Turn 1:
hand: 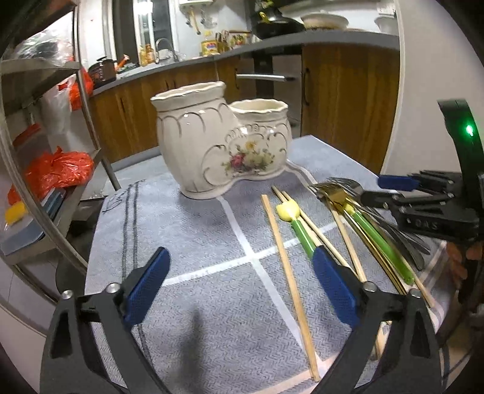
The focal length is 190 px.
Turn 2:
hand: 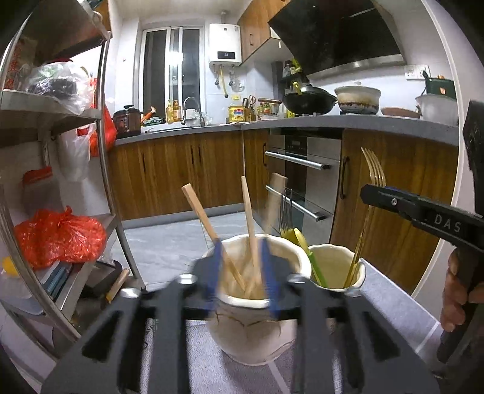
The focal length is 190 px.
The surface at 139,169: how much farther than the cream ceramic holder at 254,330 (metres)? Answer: 1.22 metres.
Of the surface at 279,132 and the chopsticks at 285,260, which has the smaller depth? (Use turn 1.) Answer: The chopsticks at 285,260.
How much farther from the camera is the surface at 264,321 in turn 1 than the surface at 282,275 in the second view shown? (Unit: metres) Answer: 0.03 metres.
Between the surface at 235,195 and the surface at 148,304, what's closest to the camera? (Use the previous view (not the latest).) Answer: The surface at 148,304.
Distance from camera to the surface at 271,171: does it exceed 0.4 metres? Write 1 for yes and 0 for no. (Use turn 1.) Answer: 0
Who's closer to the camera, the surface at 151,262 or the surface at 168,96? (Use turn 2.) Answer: The surface at 151,262.
